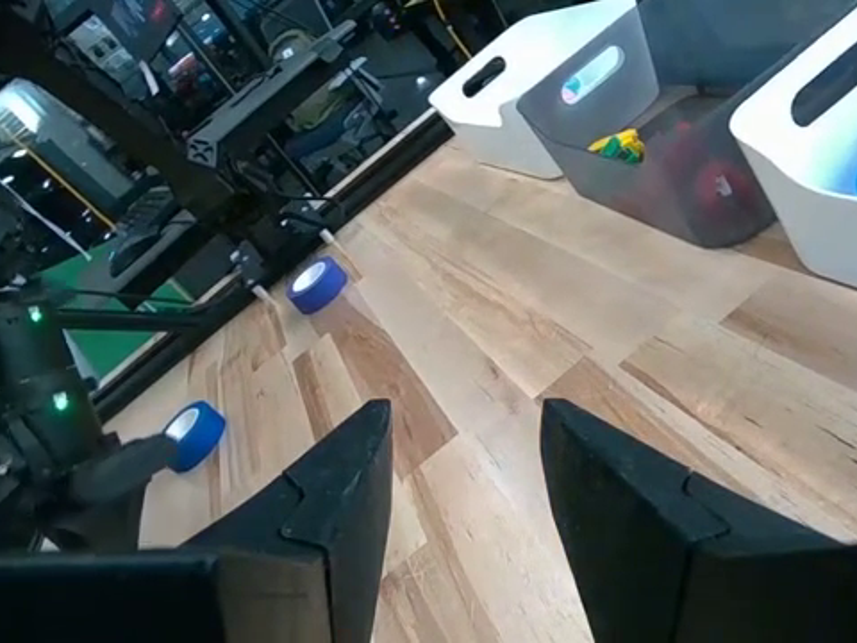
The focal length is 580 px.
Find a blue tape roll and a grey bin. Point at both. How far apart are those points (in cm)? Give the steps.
Blue tape roll: pixel (315, 288), depth ≈ 57.3 cm
Grey bin: pixel (723, 43), depth ≈ 39.2 cm
Offset across the image ≈ 35.1 cm
Depth offset = 57.3 - 39.2 = 18.1 cm
Distance = √(offset across the image² + depth offset²) = √(35.1² + 18.1²) = 39.5 cm
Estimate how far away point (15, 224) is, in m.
0.392
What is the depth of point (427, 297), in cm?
47.0
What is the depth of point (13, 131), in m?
3.192
